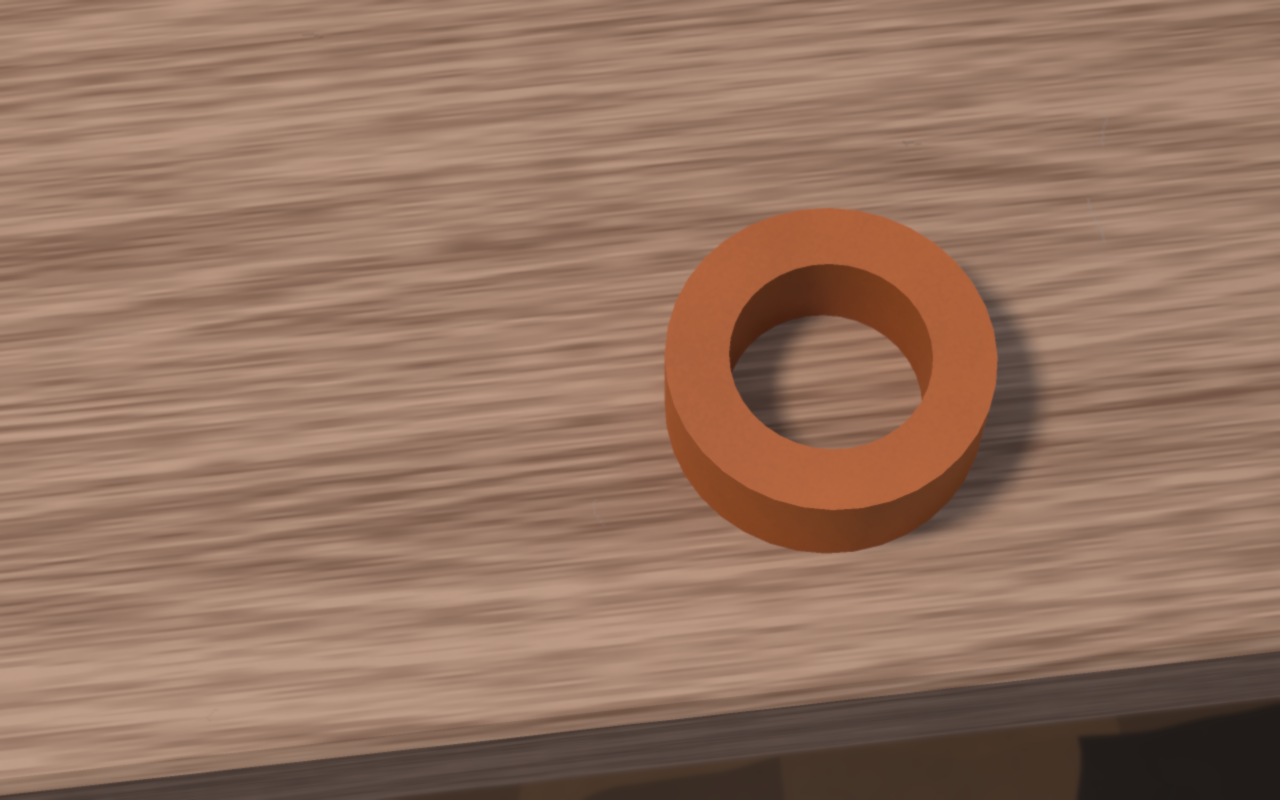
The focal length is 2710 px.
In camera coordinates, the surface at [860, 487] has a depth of 41.6 centimeters.
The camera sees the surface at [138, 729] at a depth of 42.1 centimeters.
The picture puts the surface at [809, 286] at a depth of 43.9 centimeters.
